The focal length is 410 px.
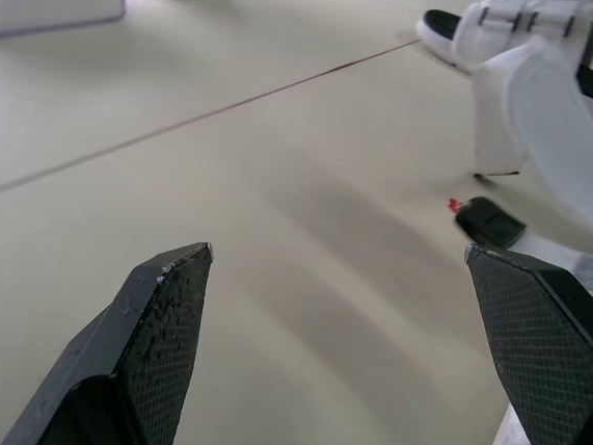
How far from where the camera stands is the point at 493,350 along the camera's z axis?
88 millimetres

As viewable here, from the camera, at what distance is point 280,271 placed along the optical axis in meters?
0.160

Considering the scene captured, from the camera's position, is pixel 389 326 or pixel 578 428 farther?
pixel 389 326

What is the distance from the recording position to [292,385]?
128 millimetres

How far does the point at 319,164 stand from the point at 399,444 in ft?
0.446

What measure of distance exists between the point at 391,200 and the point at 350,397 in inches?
4.23

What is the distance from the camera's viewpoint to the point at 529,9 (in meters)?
0.328

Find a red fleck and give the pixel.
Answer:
(455, 205)

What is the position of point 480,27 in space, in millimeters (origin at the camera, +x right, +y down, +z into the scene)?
(157, -167, 345)

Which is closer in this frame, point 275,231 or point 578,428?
point 578,428

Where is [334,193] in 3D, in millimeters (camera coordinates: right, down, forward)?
(19, -14, 201)

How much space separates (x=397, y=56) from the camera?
0.353 metres

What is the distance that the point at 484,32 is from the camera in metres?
0.344

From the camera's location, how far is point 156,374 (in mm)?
67

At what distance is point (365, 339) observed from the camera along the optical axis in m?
0.148

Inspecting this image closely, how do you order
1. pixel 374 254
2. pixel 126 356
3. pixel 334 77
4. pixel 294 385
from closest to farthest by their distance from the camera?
pixel 126 356 < pixel 294 385 < pixel 374 254 < pixel 334 77

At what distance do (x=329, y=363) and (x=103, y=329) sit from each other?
9.1cm

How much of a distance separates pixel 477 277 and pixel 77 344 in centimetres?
8.4
